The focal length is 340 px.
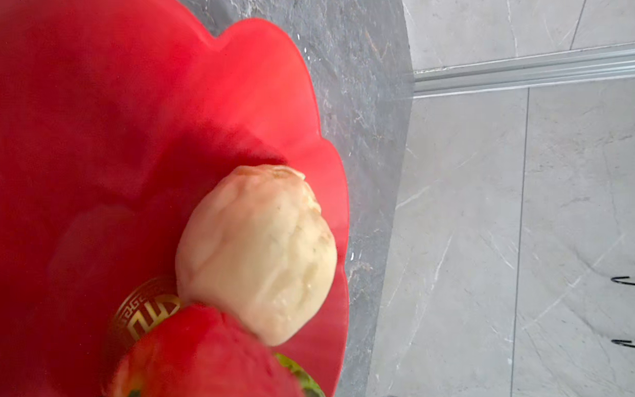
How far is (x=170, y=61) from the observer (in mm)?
95

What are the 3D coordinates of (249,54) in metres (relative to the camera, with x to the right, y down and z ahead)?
(-0.026, -0.049, 0.126)

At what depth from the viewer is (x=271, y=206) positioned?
0.12 m

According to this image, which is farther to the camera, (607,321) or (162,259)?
(607,321)

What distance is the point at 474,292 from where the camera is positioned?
0.60m

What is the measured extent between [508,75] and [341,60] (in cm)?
47.5

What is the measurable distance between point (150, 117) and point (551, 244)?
0.64 meters

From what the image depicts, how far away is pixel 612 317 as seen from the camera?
1.783ft

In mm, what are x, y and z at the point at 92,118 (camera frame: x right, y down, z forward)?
(-63, -21, 86)

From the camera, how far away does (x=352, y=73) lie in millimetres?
380

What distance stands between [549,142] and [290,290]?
2.192 feet

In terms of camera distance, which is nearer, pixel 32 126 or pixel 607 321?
pixel 32 126

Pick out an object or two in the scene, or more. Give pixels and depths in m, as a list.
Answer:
- red dish (19, 122): 0.064 m

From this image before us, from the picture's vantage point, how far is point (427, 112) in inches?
29.58

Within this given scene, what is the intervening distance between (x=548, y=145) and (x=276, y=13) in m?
0.58

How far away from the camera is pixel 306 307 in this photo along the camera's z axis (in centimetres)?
12.9

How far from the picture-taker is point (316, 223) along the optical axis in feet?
0.45
